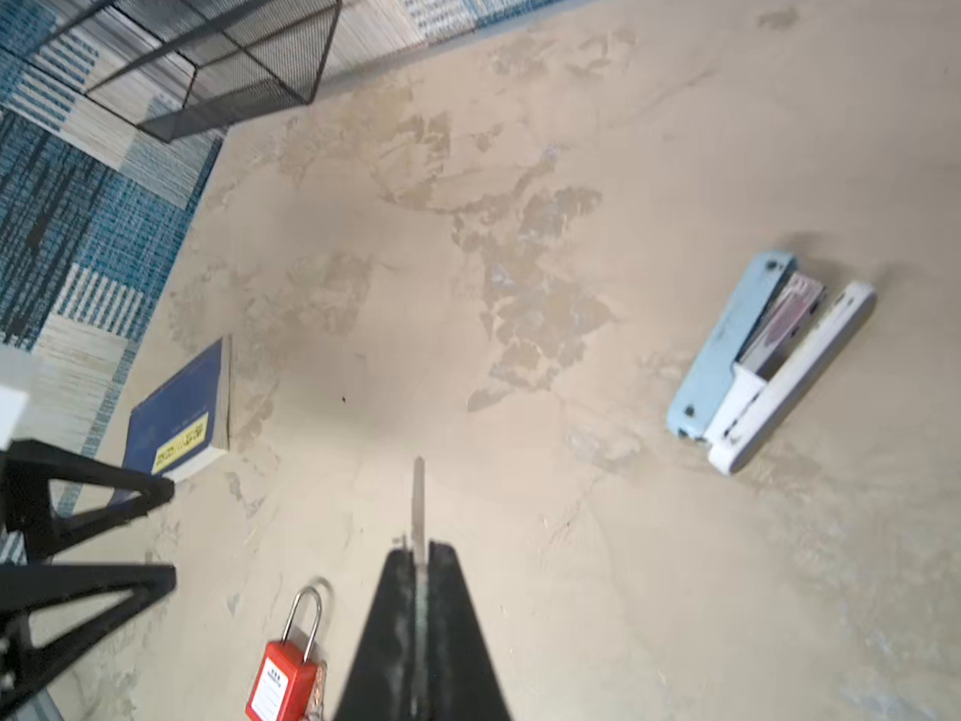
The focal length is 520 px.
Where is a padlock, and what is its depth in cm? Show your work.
Pixel: (286, 671)
Edges: (263, 655), (316, 673)
Span in the image = sqrt((316 - 263)**2 + (673 - 655)**2) = 56 px
Real span ~ 4.1 cm
Distance = focal length * real span / span in the image = 520 * 4.1 / 56 = 38.1 cm
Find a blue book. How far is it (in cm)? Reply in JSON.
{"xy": [179, 421], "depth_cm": 56.9}
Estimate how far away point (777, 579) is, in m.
0.239
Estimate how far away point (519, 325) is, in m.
0.372
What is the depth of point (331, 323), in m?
0.499
